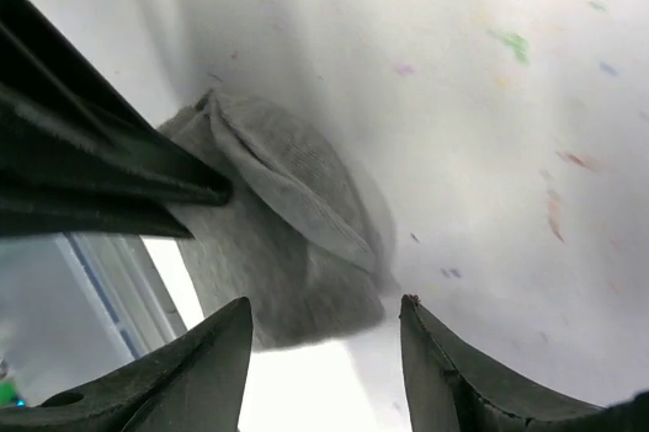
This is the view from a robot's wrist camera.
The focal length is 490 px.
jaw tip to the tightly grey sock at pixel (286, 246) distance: 2.5 centimetres
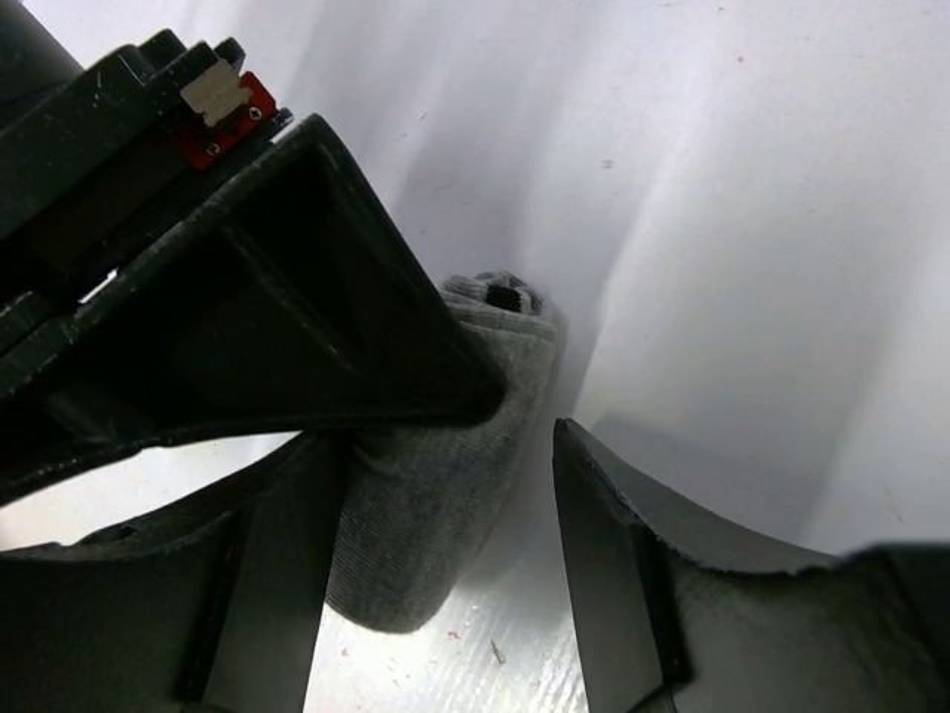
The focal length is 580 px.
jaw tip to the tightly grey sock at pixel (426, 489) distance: 1.7 centimetres
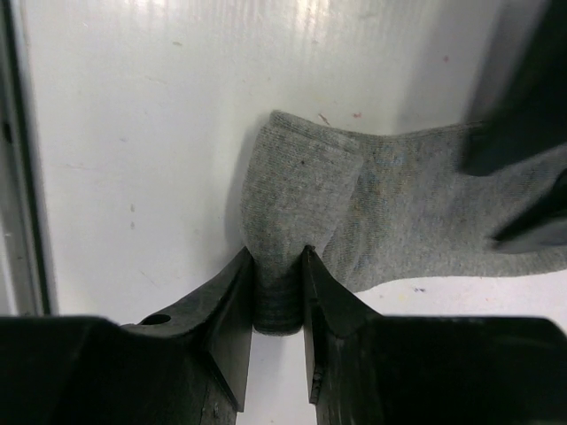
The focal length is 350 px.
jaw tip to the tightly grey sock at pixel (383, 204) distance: 5.2 centimetres
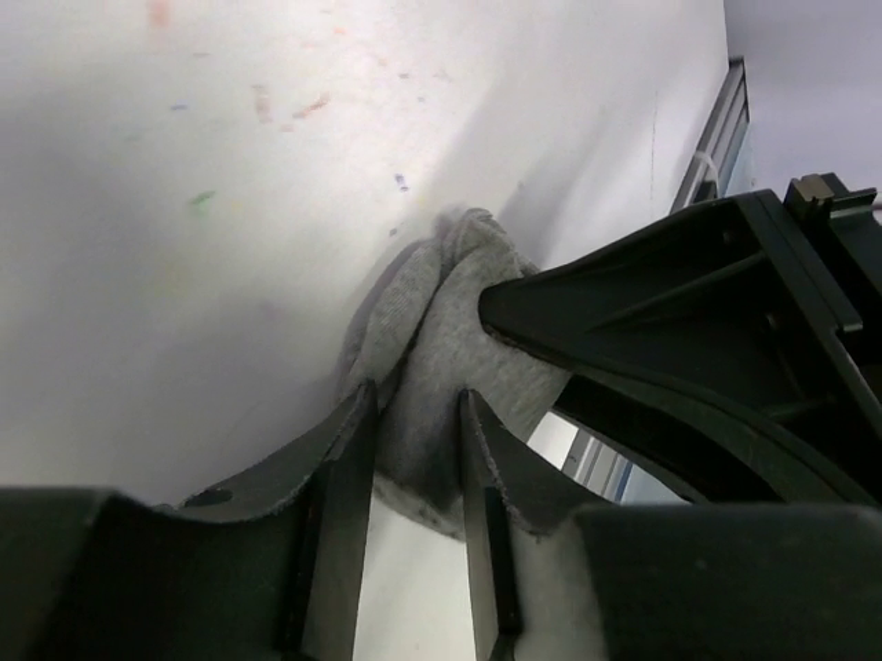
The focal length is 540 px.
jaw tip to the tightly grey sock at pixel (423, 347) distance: 1.6 centimetres
